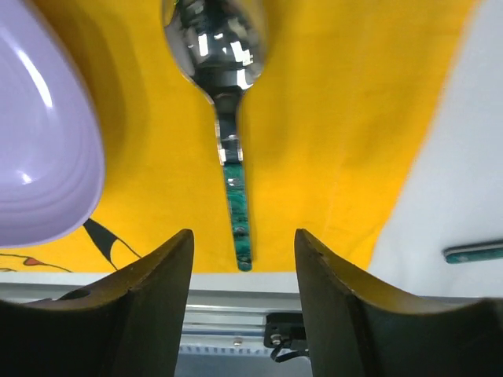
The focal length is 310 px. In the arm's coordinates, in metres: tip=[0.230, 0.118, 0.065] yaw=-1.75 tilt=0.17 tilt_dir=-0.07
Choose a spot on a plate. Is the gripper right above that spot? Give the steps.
Plate: at (51, 148)
Going straight down, the gripper lands at: (246, 181)
Error right in the picture ≈ -0.105 m
Error up in the picture ≈ 0.021 m
Picture right, in the arm's axes = (cos(yaw), sin(yaw)) = (cos(-1.75), sin(-1.75)) = (-0.178, -0.984)
Picture up, in the arm's axes = (-sin(yaw), cos(yaw)) = (0.984, -0.178)
Move = error right · picture right + error up · picture up = -0.105 · (-0.178, -0.984) + 0.021 · (0.984, -0.178) = (0.039, 0.100) m
Goal = tip + move = (0.230, 0.118) + (0.039, 0.100) = (0.269, 0.218) m
Length of the move = √(0.039² + 0.100²) = 0.107 m
Lined up (within 0.02 m)? 0.107 ≥ 0.02, so no
